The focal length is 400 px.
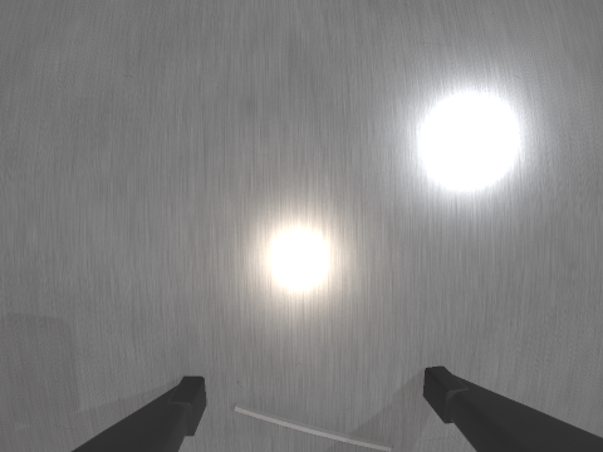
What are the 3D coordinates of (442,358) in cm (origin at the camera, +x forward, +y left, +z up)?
(13.6, -5.2, -4.9)

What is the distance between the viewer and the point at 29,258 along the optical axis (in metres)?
0.134

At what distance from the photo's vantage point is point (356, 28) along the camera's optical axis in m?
0.137

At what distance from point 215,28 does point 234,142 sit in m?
0.047

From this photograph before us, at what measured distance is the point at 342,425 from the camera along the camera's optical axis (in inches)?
5.32

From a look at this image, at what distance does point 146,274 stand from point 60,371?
5.8cm

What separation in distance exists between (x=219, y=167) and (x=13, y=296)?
103mm

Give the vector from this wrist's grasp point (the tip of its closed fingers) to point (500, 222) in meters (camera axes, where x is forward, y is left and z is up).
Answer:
(0.004, -0.068, 0.059)

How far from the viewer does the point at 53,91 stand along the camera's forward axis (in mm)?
135

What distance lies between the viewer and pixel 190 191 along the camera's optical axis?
13.6 centimetres

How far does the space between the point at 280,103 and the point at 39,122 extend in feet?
0.325

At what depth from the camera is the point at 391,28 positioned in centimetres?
13.7

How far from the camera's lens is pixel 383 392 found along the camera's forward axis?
13.5 cm

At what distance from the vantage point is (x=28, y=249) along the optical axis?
134mm

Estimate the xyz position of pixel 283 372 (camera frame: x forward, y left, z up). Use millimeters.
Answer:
(135, 6, -52)

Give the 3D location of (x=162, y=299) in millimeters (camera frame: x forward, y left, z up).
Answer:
(135, 49, -26)

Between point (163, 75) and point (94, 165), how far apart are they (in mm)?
42

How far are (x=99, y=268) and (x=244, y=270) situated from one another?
5.5cm

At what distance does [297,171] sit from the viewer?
13.6 cm
